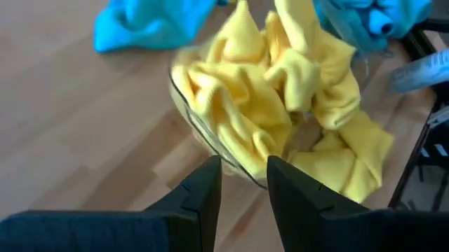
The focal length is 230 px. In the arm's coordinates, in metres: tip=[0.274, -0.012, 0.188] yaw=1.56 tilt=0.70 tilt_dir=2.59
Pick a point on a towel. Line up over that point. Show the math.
Towel: pixel (270, 74)
Going straight down, the gripper lands at: (173, 177)
Offset right in the picture ≈ 0.069 m
Offset up in the picture ≈ 0.098 m
Picture right, in the arm's axes = (cos(yaw), sin(yaw)) = (cos(1.56), sin(1.56)) = (0.011, 1.000)
Picture up, in the arm's axes = (-sin(yaw), cos(yaw)) = (-1.000, 0.011)
Move = offset right * picture right + offset up * picture up = 0.069 * (0.011, 1.000) + 0.098 * (-1.000, 0.011) = (-0.097, 0.070) m
New position = tip + move = (0.274, -0.012) + (-0.097, 0.070) = (0.177, 0.058) m
Distance to move = sqrt((-0.097)^2 + 0.070^2) = 0.120 m
Lined up to begin with (within 0.02 m)? 0.120 >= 0.02, so no
